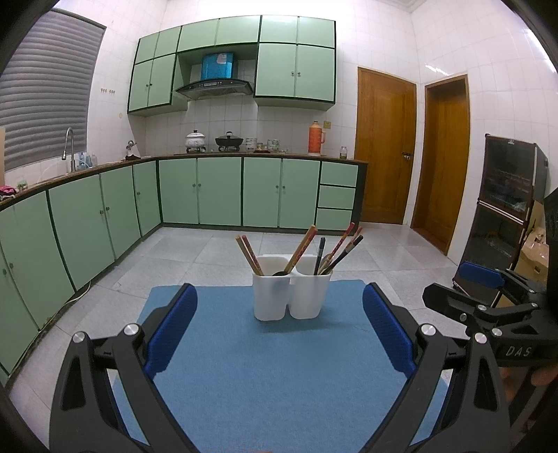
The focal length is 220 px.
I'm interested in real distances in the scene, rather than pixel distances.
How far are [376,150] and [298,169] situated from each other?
3.945 ft

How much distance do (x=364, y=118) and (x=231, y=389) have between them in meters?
2.770

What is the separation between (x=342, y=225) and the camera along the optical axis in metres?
2.148

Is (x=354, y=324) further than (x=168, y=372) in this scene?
Yes

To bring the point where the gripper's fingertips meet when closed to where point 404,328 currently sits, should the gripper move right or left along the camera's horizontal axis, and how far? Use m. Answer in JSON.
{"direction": "right", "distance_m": 0.055}

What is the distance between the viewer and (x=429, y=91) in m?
1.855

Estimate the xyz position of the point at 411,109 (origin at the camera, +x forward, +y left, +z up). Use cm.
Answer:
(214.2, -174.4, 158.7)

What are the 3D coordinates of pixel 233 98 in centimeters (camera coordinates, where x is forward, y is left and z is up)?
(215.4, 55.5, 153.4)

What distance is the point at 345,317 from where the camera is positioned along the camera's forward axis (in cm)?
43.2

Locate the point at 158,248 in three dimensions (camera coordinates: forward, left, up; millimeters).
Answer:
(1689, 1089, -180)

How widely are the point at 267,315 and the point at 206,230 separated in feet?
6.299

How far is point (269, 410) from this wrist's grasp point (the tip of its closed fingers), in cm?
25.3

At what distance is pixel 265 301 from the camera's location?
0.391m

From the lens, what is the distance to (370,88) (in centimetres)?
207.5

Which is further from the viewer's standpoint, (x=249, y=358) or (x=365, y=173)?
(x=365, y=173)

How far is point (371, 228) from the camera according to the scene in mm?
2496

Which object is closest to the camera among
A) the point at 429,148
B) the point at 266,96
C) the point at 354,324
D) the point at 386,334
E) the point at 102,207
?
the point at 386,334

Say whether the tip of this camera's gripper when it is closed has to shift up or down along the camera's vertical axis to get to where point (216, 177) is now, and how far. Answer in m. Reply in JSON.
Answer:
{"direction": "up", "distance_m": 0.531}

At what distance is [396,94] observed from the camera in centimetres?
207.7

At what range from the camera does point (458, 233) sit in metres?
1.632

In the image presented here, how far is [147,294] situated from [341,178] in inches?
74.26

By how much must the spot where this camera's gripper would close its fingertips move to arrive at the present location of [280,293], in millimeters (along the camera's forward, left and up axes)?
(256, -1, -86)

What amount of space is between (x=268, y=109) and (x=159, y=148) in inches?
57.94

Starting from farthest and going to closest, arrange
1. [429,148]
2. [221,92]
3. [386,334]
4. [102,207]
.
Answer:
[429,148] → [221,92] → [102,207] → [386,334]

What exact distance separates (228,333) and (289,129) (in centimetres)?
236.3

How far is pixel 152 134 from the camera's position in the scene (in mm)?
2262

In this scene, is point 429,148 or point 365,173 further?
point 429,148
